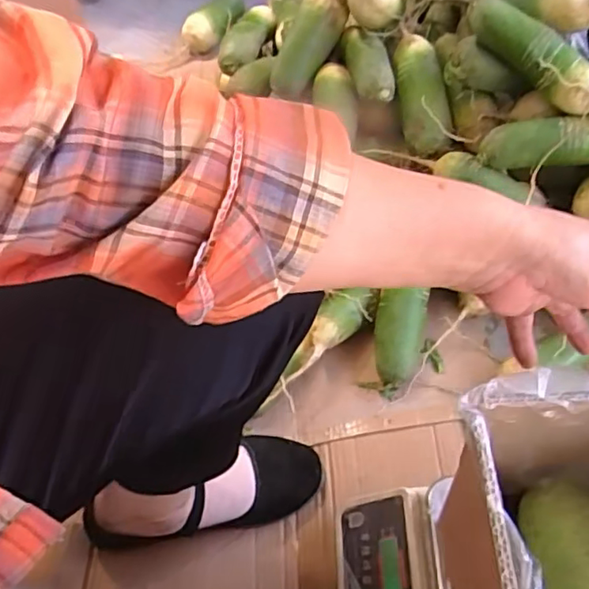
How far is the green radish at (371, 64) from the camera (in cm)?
75.6
